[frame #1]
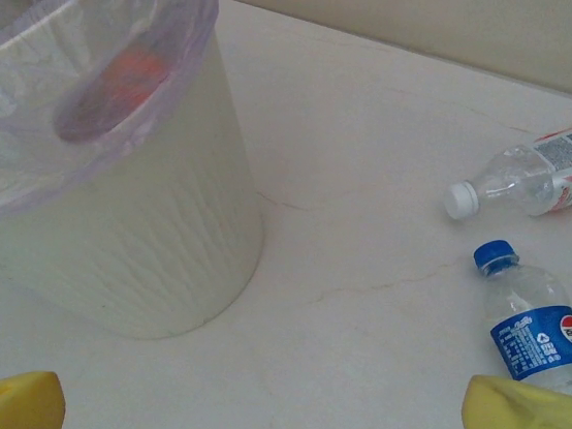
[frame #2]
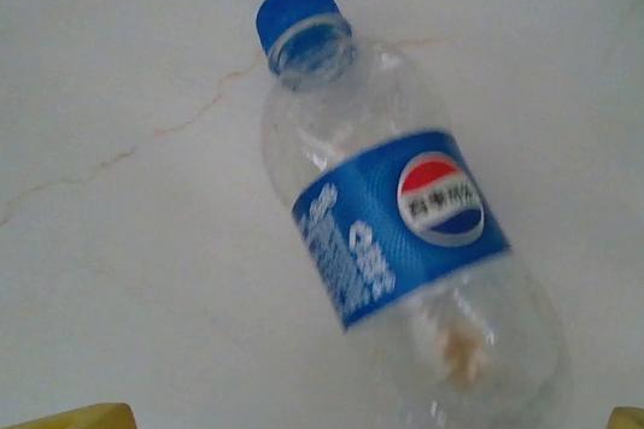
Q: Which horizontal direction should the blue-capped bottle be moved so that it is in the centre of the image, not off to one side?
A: left
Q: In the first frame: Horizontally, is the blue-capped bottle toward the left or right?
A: right
